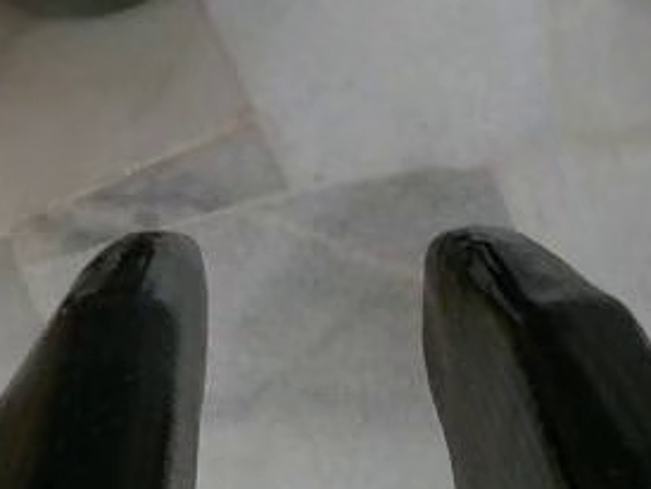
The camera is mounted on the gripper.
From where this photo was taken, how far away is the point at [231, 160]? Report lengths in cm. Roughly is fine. approx. 65cm
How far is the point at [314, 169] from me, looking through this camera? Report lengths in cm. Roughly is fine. approx. 65cm
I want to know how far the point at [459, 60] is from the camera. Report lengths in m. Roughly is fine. approx. 0.64m
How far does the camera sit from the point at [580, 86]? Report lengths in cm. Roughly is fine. approx. 64cm
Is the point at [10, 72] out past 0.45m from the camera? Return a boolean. true
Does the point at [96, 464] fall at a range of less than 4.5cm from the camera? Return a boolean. false
